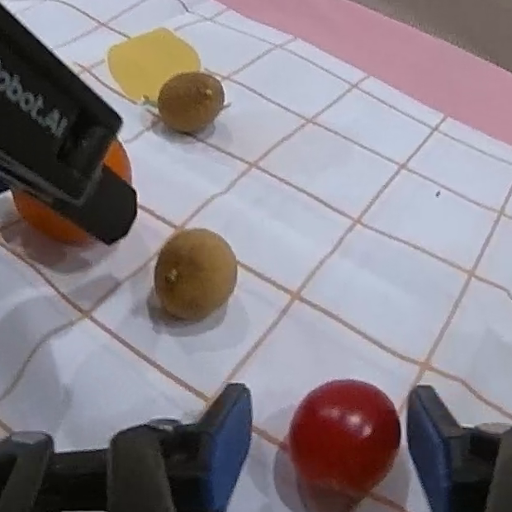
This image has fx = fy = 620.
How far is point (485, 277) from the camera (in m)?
0.232
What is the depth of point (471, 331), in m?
0.211
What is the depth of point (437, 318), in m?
0.212
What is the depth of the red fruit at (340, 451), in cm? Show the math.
Real size ≈ 2.9 cm
Edge pixels: (331, 489), (358, 381)
Size in the image = sqrt((358 - 331)^2 + (489 - 381)^2) = 111 px
Depth = focal length * real size / size in the image = 620 * 2.9 / 111 = 16.2 cm
